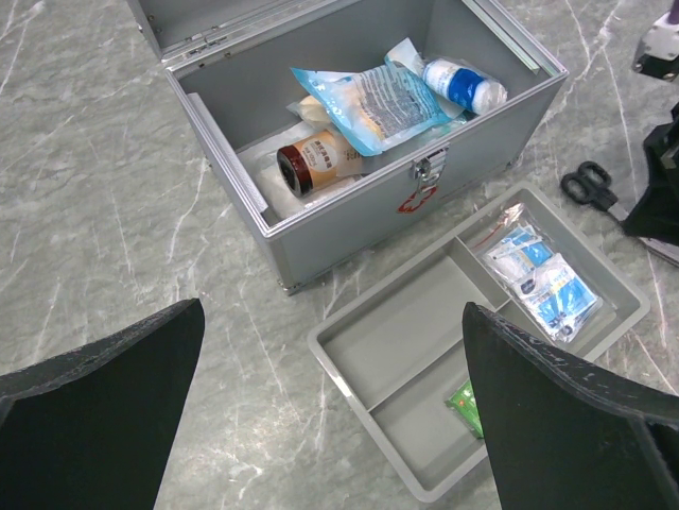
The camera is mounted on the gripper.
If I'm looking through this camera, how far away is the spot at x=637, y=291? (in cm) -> 35.2 cm.
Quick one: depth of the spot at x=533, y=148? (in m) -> 0.446 m.
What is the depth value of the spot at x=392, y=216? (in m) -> It's roughly 0.368 m from the lens.
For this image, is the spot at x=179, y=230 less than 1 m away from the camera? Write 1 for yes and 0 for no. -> 1
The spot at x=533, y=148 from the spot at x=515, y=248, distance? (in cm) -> That's roughly 11.9 cm.
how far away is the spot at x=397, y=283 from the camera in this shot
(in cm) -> Estimated at 37.5 cm.
